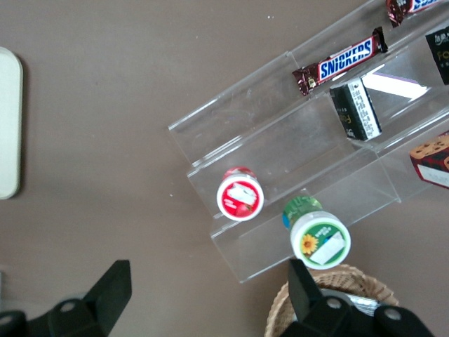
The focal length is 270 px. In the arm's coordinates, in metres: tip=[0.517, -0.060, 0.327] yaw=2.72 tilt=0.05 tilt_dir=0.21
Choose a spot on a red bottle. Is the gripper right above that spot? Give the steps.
Red bottle: pixel (240, 194)
Where the gripper would land: (225, 193)
Gap right in the image ~ 0.018 m
Gap up in the image ~ -0.003 m
Image right, in the arm's axes = (cos(yaw), sin(yaw)) = (cos(2.72), sin(2.72)) = (-0.912, 0.409)
Image up, in the arm's axes = (-sin(yaw), cos(yaw)) = (-0.409, -0.912)
Move = gap right * image right + gap up * image up = 0.018 * (-0.912, 0.409) + (-0.003) * (-0.409, -0.912) = (-0.015, 0.010) m
Target = tip + move = (0.517, -0.060) + (-0.015, 0.010) = (0.502, -0.050) m
Length of the move = sqrt((-0.015)**2 + 0.010**2) = 0.018 m
Lined up (within 0.02 m)? 0.018 < 0.02, so yes
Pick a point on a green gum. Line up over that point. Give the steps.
Green gum: pixel (317, 234)
Where the gripper would land: (225, 193)
Gap right in the image ~ 0.091 m
Gap up in the image ~ -0.027 m
Image right, in the arm's axes = (cos(yaw), sin(yaw)) = (cos(2.72), sin(2.72)) = (-0.912, 0.409)
Image up, in the arm's axes = (-sin(yaw), cos(yaw)) = (-0.409, -0.912)
Move = gap right * image right + gap up * image up = 0.091 * (-0.912, 0.409) + (-0.027) * (-0.409, -0.912) = (-0.072, 0.062) m
Target = tip + move = (0.517, -0.060) + (-0.072, 0.062) = (0.445, 0.002) m
Length of the move = sqrt((-0.072)**2 + 0.062**2) = 0.095 m
Lined up before the move (within 0.02 m)? 0.095 >= 0.02, so no
